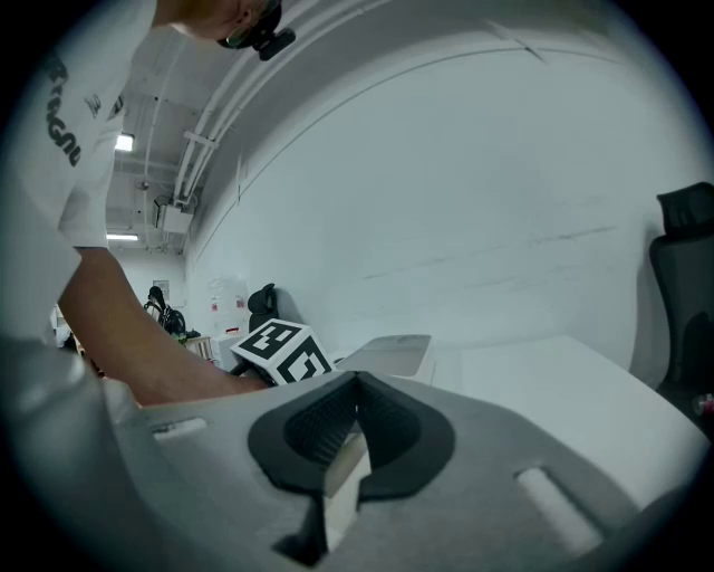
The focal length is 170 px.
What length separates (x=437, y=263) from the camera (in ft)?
1.77

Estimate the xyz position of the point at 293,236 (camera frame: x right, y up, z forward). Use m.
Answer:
(-0.366, 0.275, 0.904)

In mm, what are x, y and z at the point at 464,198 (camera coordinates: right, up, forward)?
(360, 293, 479)

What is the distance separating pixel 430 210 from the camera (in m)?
0.54

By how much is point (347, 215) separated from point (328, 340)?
23.52 inches

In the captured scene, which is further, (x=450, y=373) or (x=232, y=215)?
(x=232, y=215)

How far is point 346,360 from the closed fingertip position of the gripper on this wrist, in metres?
0.33

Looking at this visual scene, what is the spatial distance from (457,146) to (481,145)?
8.8cm

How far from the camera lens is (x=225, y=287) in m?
1.15

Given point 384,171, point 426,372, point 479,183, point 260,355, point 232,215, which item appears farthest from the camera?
point 232,215

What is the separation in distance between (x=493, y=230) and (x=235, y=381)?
68.6 centimetres

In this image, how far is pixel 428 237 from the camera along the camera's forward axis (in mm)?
552

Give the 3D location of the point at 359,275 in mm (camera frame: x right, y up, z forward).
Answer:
(6, 39, 699)

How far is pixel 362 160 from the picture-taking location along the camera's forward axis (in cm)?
67.1

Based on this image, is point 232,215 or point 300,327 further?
point 232,215

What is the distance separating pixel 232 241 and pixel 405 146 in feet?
5.40

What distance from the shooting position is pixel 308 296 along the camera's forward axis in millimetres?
856

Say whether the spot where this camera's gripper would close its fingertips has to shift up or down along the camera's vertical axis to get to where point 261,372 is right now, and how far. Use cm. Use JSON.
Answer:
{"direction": "down", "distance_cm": 2.8}

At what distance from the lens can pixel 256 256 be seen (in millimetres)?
1137

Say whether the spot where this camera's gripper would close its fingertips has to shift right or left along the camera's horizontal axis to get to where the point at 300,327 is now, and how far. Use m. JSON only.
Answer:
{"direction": "left", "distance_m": 0.054}

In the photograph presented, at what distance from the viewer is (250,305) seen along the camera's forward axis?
100.4cm

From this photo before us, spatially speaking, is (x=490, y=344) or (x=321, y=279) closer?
(x=490, y=344)

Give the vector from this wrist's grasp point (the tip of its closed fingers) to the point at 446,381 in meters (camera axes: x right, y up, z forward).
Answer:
(0.218, -0.178, 0.237)

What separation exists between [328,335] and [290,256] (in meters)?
0.49

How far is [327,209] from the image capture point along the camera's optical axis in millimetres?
774

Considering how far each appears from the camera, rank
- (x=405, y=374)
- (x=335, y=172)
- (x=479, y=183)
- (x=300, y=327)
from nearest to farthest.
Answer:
1. (x=300, y=327)
2. (x=405, y=374)
3. (x=479, y=183)
4. (x=335, y=172)

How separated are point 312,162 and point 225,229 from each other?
1364mm
